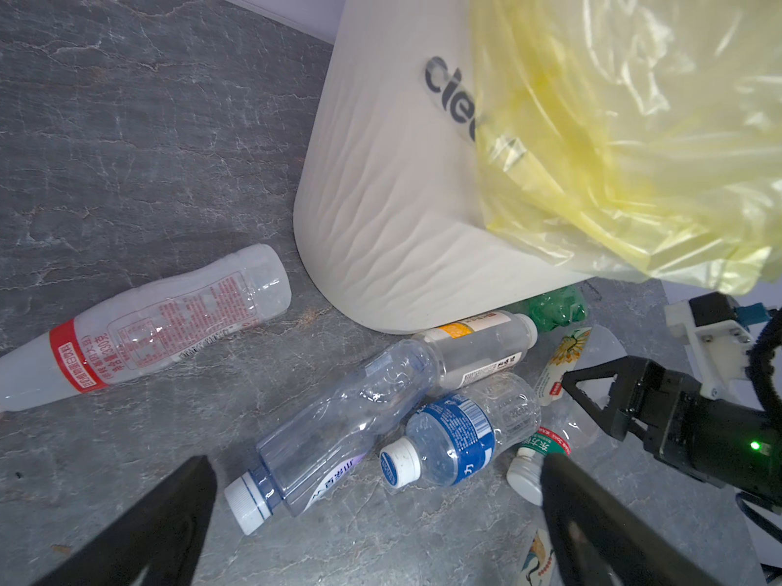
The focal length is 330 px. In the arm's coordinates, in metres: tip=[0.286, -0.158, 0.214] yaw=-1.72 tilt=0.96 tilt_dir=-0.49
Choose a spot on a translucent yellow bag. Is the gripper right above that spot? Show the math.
Translucent yellow bag: pixel (665, 104)
Spot straight below the gripper: (269, 459)
Gap right in the picture ≈ 0.049 m
Gap up in the picture ≈ 0.083 m
Picture right, in the arm's axes = (cos(yaw), sin(yaw)) = (cos(-1.72), sin(-1.72)) = (-0.149, -0.989)
Picture up, in the arm's axes = (-sin(yaw), cos(yaw)) = (0.989, -0.149)
Move = gap right × picture right + gap up × picture up = 0.049 × (-0.149, -0.989) + 0.083 × (0.989, -0.149) = (0.075, -0.061) m
New position = tip + move = (0.286, -0.158) + (0.075, -0.061) = (0.361, -0.219) m
Length of the move = √(0.075² + (-0.061)²) = 0.097 m
Lined up (within 0.02 m)? 0.097 ≥ 0.02, so no
